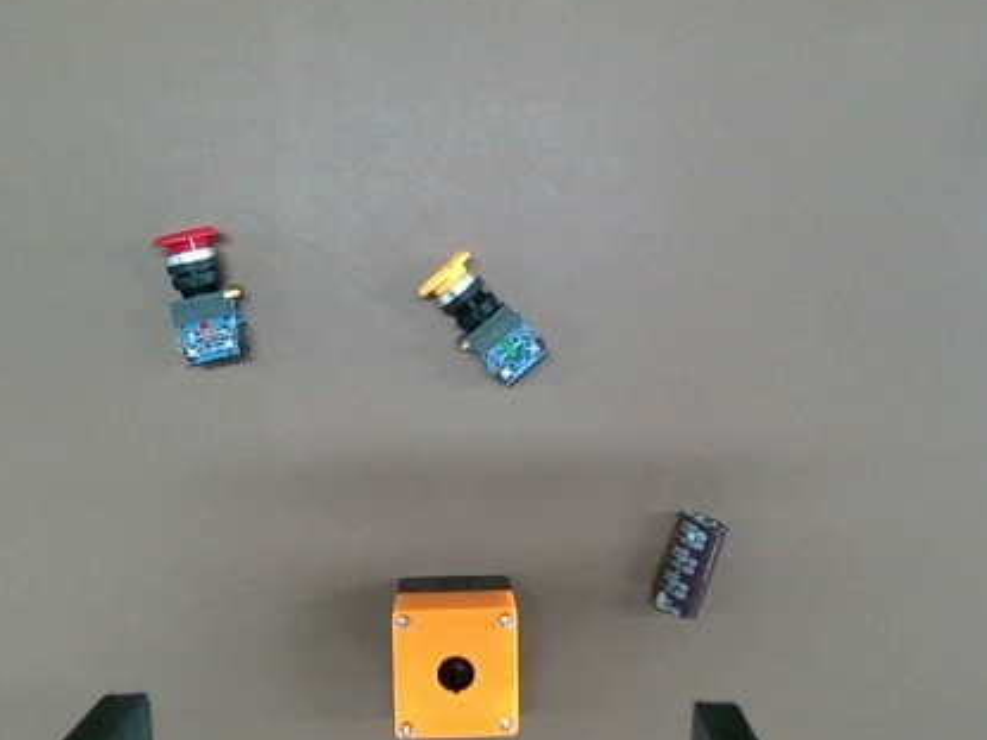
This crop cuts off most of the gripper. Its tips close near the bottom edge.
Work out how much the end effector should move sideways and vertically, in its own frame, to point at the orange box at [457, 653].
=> 0.005 metres left, 0.134 metres down
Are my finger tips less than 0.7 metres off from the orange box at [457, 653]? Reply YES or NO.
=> YES
